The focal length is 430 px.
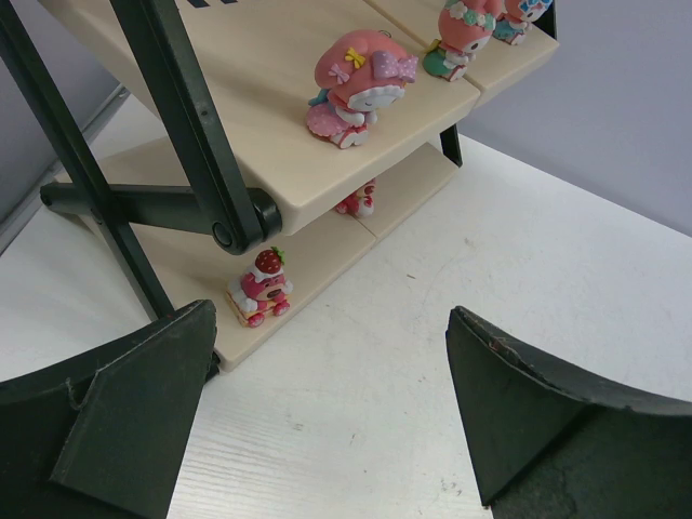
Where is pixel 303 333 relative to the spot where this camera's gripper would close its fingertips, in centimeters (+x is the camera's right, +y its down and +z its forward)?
(-3.5, 5.1, 27.3)

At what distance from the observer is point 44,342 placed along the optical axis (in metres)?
0.335

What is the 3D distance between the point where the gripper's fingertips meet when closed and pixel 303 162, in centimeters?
9.0

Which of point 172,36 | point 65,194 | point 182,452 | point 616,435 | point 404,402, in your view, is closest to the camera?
point 616,435

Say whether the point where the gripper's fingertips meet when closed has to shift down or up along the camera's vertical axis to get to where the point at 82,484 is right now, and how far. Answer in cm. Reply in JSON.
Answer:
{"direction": "down", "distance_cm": 2.2}

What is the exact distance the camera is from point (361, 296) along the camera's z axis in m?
0.474

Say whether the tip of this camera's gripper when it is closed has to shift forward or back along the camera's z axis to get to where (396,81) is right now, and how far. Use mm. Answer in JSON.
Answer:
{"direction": "forward", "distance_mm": 35}

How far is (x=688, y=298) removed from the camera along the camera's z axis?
2.385 ft

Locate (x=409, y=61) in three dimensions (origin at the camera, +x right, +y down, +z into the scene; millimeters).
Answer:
(29, -88, 184)

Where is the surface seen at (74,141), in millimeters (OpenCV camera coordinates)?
(-164, -75, 255)

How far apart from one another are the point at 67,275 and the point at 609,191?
91.7 centimetres

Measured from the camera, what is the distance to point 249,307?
1.174 feet

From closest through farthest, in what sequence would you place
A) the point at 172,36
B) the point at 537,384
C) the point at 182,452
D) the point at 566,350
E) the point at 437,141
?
the point at 537,384
the point at 182,452
the point at 172,36
the point at 566,350
the point at 437,141

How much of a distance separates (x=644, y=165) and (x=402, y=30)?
681mm

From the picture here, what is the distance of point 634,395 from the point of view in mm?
74

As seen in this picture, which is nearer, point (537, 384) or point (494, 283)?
point (537, 384)

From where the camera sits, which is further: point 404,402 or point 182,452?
point 404,402

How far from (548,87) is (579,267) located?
30.7 cm

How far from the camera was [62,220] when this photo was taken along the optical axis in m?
0.394

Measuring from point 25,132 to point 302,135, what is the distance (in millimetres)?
351

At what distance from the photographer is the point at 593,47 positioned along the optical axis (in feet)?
2.123

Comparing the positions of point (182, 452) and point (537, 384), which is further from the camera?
point (182, 452)

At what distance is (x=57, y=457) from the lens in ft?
0.225

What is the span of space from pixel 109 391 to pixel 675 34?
2.733ft

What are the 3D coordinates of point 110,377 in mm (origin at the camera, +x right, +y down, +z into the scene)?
(-46, 23, 84)

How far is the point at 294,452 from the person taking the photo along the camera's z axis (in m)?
0.359

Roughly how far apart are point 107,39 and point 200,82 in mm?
85
